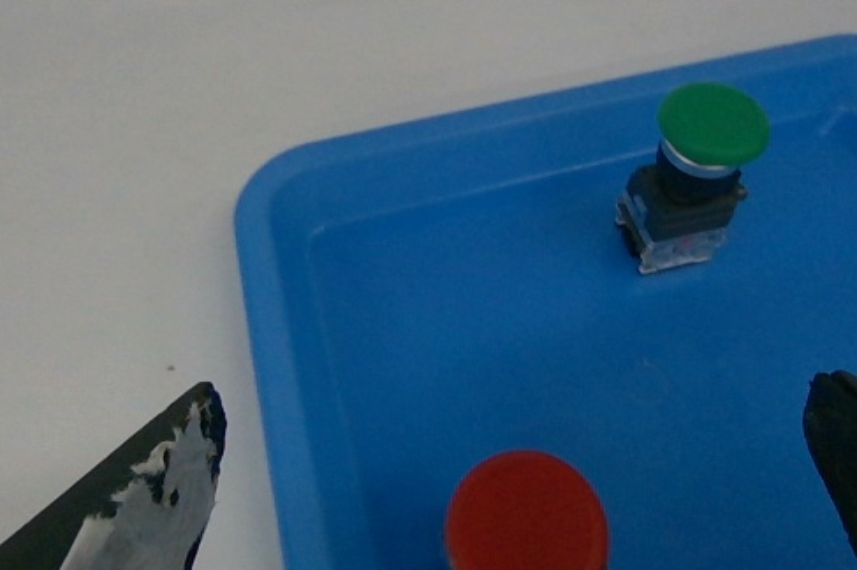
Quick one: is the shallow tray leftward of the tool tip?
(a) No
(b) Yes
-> (b) Yes
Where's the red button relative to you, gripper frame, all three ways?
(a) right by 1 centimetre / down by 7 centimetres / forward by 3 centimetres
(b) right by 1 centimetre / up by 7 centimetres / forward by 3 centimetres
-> (a) right by 1 centimetre / down by 7 centimetres / forward by 3 centimetres
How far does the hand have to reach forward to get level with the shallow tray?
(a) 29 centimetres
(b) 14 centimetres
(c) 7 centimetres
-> (b) 14 centimetres
